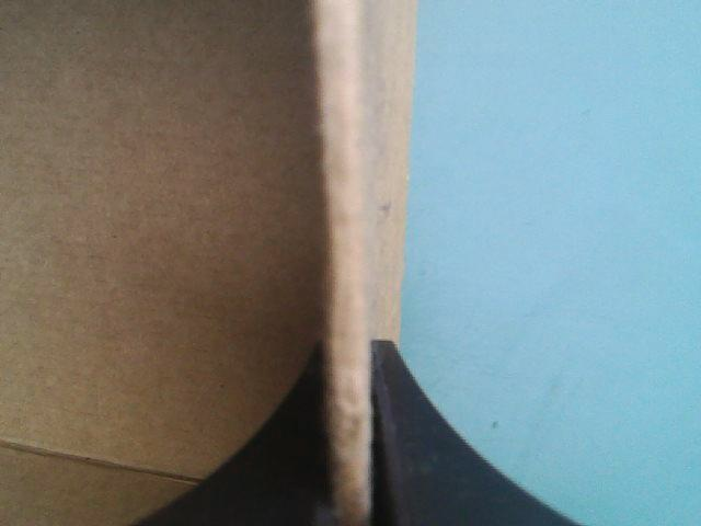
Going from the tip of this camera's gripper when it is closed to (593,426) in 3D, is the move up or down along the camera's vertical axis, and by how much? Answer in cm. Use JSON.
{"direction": "down", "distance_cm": 6.6}

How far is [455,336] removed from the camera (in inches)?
11.03

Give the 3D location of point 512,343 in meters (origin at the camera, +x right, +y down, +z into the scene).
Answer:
(0.084, 0.055, 0.281)

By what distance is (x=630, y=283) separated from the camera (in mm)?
282

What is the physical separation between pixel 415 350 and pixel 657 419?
0.131 m

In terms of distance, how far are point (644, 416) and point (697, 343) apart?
0.154 ft

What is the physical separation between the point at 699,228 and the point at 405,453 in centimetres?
26.9

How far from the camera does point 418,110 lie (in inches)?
10.80

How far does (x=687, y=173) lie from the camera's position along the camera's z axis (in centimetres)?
28.0

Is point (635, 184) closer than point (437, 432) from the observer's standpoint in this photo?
No

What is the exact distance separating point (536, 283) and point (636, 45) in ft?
0.425

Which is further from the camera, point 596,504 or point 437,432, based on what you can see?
point 596,504

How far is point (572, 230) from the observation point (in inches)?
11.01

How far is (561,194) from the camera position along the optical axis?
0.279 meters

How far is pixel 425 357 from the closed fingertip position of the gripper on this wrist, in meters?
0.165

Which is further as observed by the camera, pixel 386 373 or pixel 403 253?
pixel 403 253

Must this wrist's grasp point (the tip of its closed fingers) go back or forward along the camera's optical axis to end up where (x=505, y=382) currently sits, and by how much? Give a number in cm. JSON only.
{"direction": "forward", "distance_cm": 15.9}

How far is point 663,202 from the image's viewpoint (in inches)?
11.03

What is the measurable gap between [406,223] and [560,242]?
80 mm

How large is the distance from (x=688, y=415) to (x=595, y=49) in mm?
194

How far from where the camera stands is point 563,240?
28.0 cm

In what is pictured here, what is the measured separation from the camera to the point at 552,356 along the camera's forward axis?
0.282 meters

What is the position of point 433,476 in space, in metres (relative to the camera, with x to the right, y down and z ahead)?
(0.011, 0.031, 0.070)

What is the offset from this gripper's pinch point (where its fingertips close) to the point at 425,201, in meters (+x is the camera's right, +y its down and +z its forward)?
(0.038, -0.051, 0.155)

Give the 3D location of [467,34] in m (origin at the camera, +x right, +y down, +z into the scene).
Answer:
(0.059, -0.101, 0.272)
